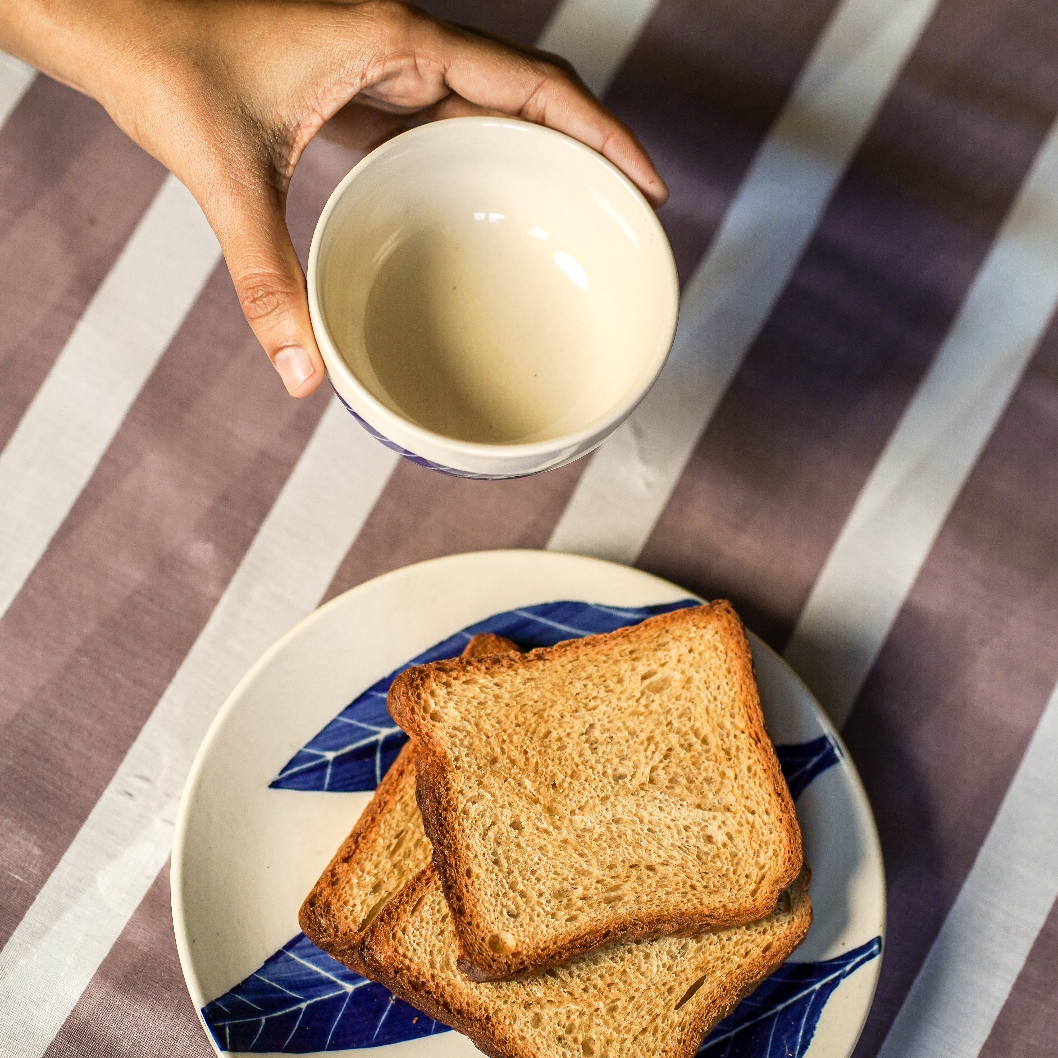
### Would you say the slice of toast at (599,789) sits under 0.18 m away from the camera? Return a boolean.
false

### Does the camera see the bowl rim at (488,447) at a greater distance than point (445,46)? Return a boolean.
false

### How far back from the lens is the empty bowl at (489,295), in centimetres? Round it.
41

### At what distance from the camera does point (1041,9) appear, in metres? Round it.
0.52

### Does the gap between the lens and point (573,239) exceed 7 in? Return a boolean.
true

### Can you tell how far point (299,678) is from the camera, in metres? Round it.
0.44

